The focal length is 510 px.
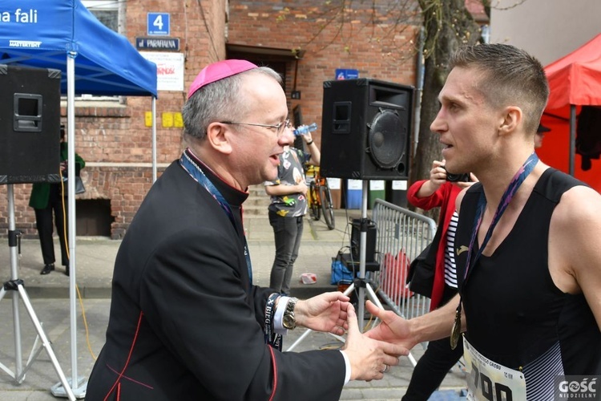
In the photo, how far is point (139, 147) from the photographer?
9164 mm

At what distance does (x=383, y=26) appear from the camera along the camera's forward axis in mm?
13219

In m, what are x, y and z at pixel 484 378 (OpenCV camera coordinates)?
(0.65, 0.63, 1.80)

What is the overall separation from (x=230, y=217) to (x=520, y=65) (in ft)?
3.42

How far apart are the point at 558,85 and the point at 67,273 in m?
6.39

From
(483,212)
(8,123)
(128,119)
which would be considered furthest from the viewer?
(128,119)

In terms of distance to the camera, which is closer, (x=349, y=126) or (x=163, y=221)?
(x=163, y=221)

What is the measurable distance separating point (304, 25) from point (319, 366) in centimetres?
1274

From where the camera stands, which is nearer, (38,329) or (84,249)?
(38,329)

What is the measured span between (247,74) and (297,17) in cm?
1232

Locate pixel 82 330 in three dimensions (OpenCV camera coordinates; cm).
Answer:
(-226, 134, 528)

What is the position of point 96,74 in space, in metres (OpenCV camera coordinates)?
(-2.26, -1.39, 5.63)

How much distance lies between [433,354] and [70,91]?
10.5ft

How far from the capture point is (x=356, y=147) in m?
4.41

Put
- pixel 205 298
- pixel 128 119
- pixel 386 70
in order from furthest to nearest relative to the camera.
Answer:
pixel 386 70 → pixel 128 119 → pixel 205 298

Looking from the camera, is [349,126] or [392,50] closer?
[349,126]

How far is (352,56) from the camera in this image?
1312 centimetres

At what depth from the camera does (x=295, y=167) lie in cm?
550

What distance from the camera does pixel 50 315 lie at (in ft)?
18.8

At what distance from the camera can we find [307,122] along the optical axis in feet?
44.0

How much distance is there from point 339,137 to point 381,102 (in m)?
0.48

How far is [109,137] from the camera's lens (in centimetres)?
909

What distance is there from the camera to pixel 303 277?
6.74m
